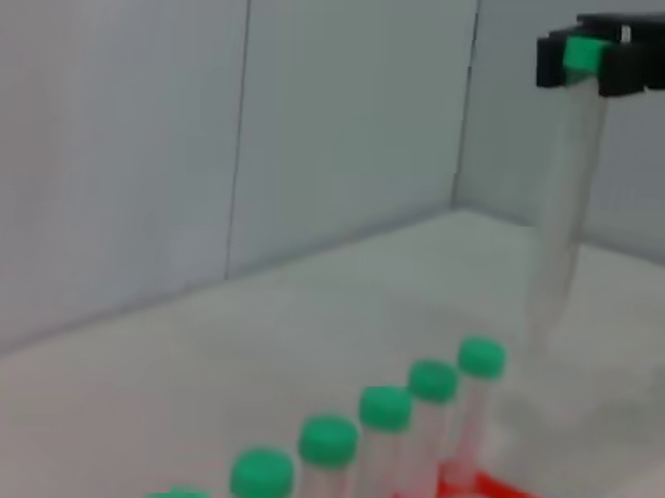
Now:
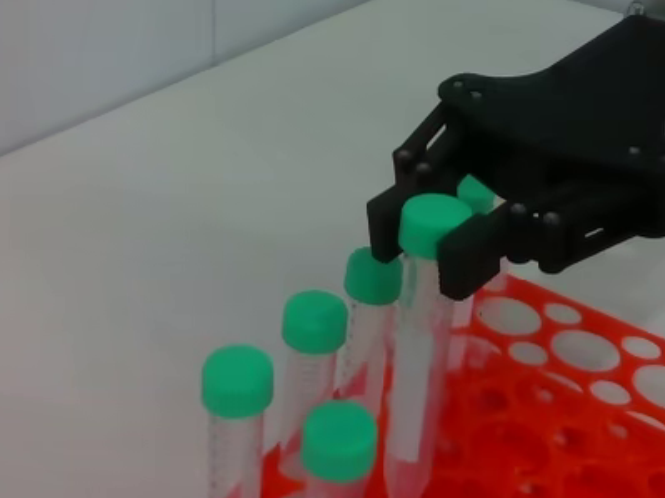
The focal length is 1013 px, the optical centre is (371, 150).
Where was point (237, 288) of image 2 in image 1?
[216, 486]
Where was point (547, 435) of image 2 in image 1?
out of view
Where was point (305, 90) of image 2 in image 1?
[311, 308]
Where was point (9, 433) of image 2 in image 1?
out of view
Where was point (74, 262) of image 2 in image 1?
[61, 451]
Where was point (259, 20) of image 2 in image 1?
[274, 242]
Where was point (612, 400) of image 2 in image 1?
out of view
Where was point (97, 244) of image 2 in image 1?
[87, 436]
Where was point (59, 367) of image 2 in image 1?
out of view
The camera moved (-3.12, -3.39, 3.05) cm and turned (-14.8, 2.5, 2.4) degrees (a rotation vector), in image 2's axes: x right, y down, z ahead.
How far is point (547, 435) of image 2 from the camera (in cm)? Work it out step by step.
Match in image 1: out of view, so can't triangulate
Depth by eye ~ 38.9 cm
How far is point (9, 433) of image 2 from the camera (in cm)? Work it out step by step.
Match in image 1: out of view, so can't triangulate
Depth by eye ~ 42.7 cm
